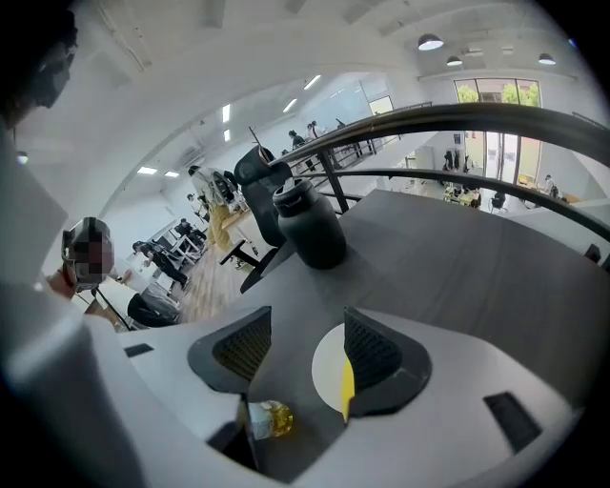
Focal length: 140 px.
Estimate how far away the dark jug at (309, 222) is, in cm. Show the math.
Real size ≈ 14.1 cm
Edge pixels: (287, 239), (332, 207)
Size in the image = √((332 − 287)² + (239 − 207)²) = 55 px
Depth = focal length × real size / size in the image = 140 × 14.1 / 55 = 35.9 cm
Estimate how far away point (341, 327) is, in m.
0.260
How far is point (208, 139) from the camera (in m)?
3.970
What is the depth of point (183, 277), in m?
3.276
